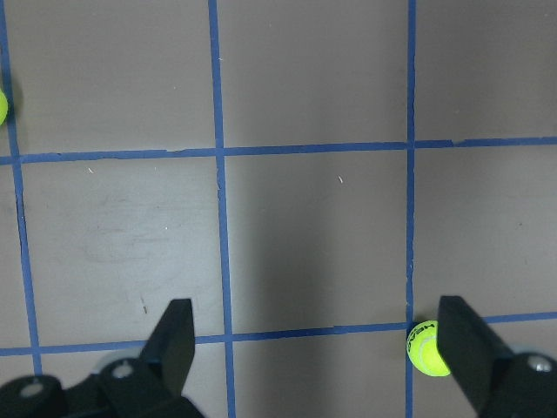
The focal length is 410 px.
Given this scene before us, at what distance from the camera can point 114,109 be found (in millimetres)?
475

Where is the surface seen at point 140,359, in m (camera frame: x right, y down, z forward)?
(-0.038, 0.040, 0.108)

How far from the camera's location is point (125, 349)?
1.680 feet

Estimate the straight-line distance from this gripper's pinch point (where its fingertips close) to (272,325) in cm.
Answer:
38.3

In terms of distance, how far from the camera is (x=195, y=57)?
1.559 feet

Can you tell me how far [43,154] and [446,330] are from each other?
48.8cm

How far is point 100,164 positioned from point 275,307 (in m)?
0.28

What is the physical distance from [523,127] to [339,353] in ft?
1.24

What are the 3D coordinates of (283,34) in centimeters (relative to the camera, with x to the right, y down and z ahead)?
(-0.3, -20.4, 48.0)

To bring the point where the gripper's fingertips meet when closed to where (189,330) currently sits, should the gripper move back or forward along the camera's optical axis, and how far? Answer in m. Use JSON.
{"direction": "back", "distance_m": 0.021}

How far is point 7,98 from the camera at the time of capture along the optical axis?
0.46 meters

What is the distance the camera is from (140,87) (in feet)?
1.56

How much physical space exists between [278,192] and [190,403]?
42.7 centimetres

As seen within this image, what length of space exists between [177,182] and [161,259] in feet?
0.32

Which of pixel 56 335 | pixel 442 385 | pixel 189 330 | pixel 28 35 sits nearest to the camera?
pixel 189 330

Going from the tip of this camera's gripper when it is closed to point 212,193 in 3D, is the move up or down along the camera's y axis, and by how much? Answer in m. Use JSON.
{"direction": "up", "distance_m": 0.055}

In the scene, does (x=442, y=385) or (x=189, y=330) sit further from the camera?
(x=442, y=385)

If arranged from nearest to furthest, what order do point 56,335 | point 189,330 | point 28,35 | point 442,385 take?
point 189,330 < point 28,35 < point 56,335 < point 442,385

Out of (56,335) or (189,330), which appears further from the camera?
(56,335)

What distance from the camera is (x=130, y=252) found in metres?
0.50

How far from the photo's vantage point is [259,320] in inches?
20.54

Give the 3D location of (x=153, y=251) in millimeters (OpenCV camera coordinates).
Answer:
(-162, 54, 499)

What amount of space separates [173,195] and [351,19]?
0.30 metres

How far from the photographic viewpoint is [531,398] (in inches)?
3.33

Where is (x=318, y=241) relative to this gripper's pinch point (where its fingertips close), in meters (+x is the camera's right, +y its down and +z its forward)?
(0.030, 0.005, 0.356)

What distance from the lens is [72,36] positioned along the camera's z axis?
46.1 centimetres
